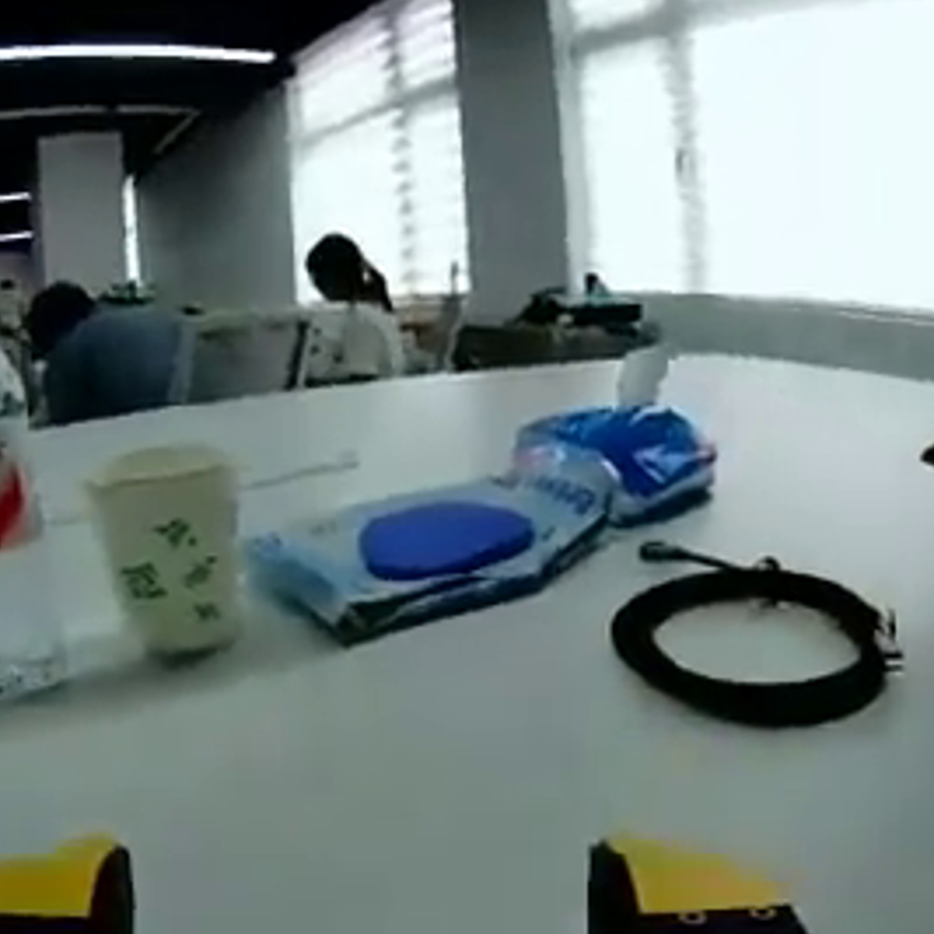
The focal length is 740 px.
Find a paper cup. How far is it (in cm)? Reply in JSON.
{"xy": [162, 505], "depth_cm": 28.8}
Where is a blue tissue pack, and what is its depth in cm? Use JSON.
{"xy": [372, 568], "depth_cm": 38.4}
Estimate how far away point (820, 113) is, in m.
1.841
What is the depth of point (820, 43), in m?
1.745
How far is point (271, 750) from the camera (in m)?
0.249
